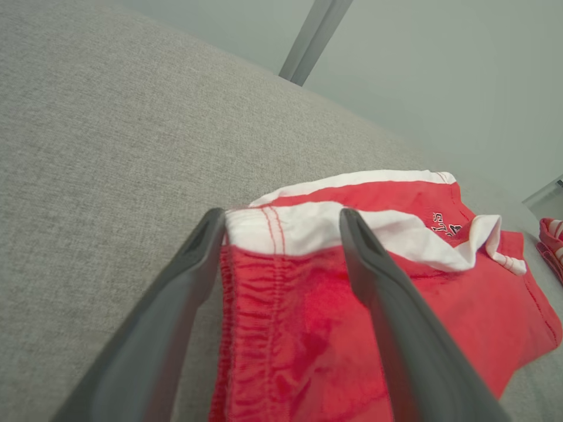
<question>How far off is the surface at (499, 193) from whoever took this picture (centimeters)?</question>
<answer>49.1 cm</answer>
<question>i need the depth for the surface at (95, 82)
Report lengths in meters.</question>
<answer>0.180 m</answer>
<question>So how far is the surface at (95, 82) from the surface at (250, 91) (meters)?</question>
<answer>0.137 m</answer>
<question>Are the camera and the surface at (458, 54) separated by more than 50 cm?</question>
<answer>yes</answer>
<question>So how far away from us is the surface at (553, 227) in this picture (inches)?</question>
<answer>15.1 in</answer>
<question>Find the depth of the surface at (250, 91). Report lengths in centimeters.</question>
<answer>27.5 cm</answer>
